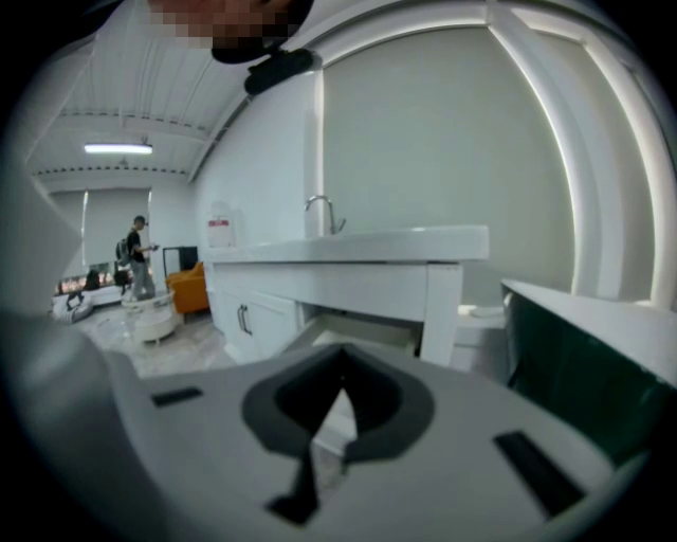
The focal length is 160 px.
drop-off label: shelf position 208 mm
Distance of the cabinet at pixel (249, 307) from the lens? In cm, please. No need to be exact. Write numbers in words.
fifty-two centimetres
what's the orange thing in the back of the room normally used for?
sitting on
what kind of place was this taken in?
It's indoors, in a bright room with white walls and a white ceiling.
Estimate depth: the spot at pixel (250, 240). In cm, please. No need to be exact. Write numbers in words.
one hundred thirty-four centimetres
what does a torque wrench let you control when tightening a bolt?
how much torque is applied
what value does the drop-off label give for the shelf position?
The label gives 208 mm.
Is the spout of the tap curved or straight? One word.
Curved
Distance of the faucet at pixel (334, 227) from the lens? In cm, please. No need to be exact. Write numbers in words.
seventy-seven centimetres
